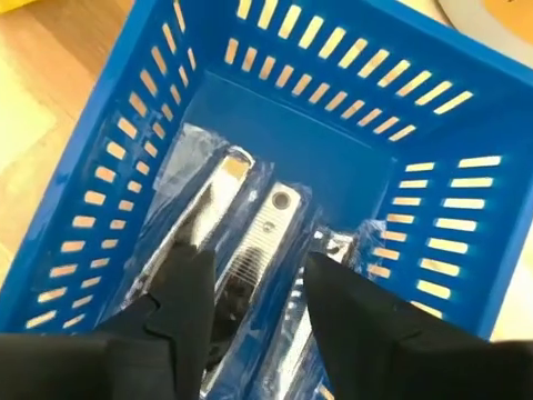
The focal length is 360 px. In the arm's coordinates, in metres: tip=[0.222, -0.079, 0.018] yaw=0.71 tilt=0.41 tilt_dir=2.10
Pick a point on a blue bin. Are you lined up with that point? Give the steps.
Blue bin: pixel (113, 167)
Going straight down, the gripper lands at: (257, 254)
Gap right in the picture ≈ -0.045 m
Gap up in the picture ≈ 0.026 m
Picture right, in the arm's axes = (cos(yaw), sin(yaw)) = (cos(0.71), sin(0.71)) = (0.758, 0.652)
Picture up, in the arm's axes = (-sin(yaw), cos(yaw)) = (-0.652, 0.758)
Move = gap right × picture right + gap up × picture up = -0.045 × (0.758, 0.652) + 0.026 × (-0.652, 0.758) = (-0.051, -0.010) m
Goal = tip + move = (0.222, -0.079) + (-0.051, -0.010) = (0.171, -0.089) m
Distance to move = √((-0.051)² + (-0.010)²) = 0.052 m
Lined up (within 0.02 m)? 0.052 ≥ 0.02, so no
